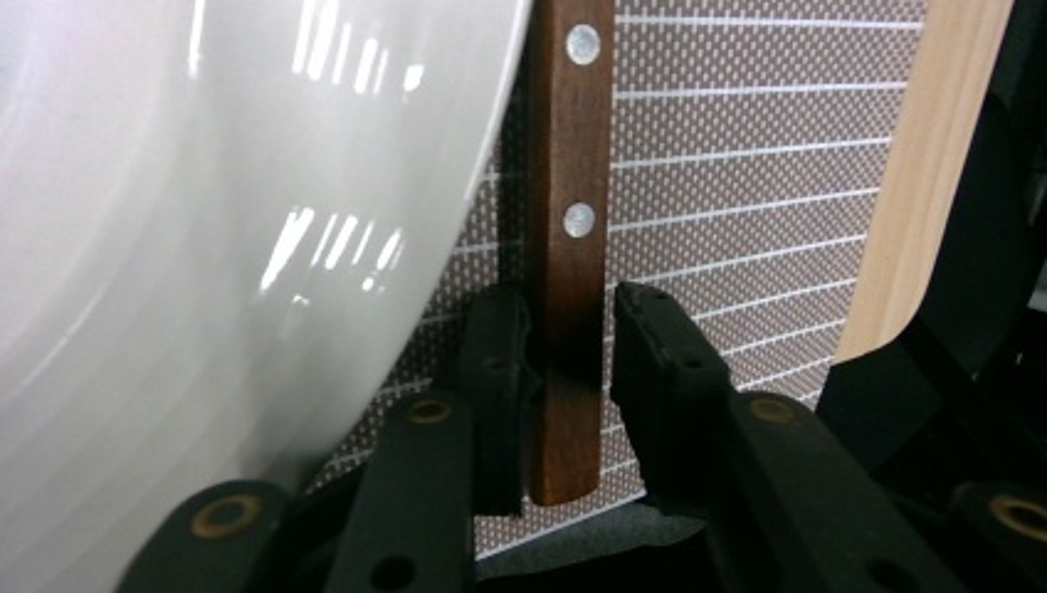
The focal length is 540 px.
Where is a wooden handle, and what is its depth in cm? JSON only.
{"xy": [569, 95], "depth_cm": 7.3}
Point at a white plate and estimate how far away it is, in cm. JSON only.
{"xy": [245, 139], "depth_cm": 5.0}
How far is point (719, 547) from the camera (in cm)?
6.9
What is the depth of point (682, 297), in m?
0.125
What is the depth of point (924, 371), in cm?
38.2
